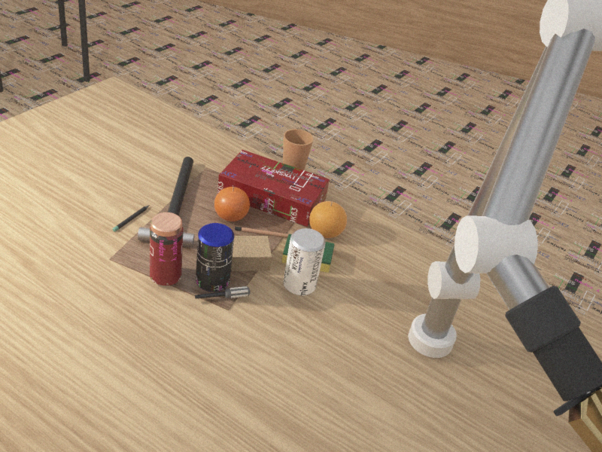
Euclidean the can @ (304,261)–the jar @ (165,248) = 0.25 metres
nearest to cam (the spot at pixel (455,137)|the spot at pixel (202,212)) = the spot at pixel (202,212)
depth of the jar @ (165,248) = 1.21 metres
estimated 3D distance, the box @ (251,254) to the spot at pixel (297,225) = 0.19 metres
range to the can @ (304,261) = 1.25 metres
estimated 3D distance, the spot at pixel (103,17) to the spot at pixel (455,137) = 2.01 metres
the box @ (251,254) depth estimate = 1.32 metres
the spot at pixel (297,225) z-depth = 1.48 metres
